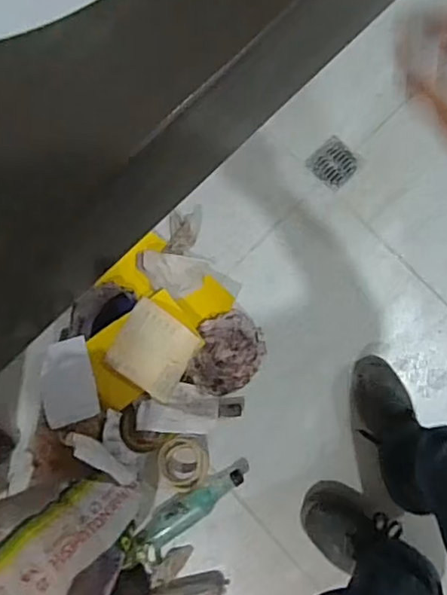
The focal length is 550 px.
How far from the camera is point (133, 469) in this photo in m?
1.233

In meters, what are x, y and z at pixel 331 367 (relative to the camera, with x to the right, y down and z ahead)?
(0.242, 0.150, 1.228)

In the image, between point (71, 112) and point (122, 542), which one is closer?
point (71, 112)

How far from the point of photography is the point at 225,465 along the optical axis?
122.8cm

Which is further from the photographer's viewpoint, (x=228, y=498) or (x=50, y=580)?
(x=228, y=498)

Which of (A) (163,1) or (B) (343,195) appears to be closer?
(A) (163,1)

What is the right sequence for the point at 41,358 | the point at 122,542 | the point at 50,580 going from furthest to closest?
the point at 41,358 → the point at 122,542 → the point at 50,580

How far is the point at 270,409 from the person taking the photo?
1.236 m

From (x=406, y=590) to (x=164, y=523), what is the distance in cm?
51.4

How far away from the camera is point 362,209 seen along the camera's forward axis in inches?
49.46

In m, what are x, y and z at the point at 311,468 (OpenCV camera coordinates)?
(0.193, 0.356, 1.212)

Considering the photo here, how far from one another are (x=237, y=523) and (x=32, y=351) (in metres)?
0.591

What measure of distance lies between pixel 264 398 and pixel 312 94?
68.9cm

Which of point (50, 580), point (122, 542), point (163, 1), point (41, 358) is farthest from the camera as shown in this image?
point (41, 358)

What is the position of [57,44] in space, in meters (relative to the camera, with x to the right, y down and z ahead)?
(-0.146, -0.224, 0.478)

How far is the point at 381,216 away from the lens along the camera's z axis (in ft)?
4.096

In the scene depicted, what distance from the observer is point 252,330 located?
1.243 meters

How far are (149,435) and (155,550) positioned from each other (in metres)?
0.232

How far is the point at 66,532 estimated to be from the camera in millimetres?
1025

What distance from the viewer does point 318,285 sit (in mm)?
1239

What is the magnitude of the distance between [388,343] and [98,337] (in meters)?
0.635

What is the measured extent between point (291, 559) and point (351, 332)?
476 mm

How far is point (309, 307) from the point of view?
1.241 metres
